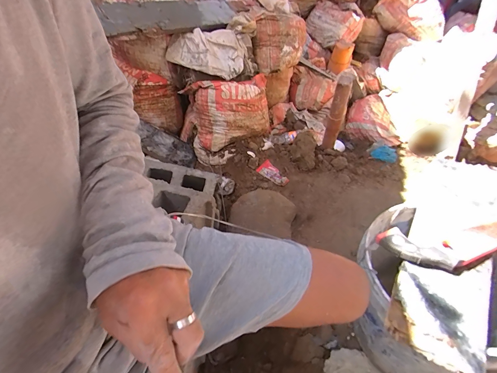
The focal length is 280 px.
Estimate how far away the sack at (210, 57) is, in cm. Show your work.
Opposite edges: (168, 45), (243, 68)
Actual size ≈ 31.3 cm
Size in the image = √((243 − 168)² + (68 − 45)²) = 78 px
Depth = focal length × actual size ÷ size in the image = 280 × 31.3 ÷ 78 = 112.4 cm
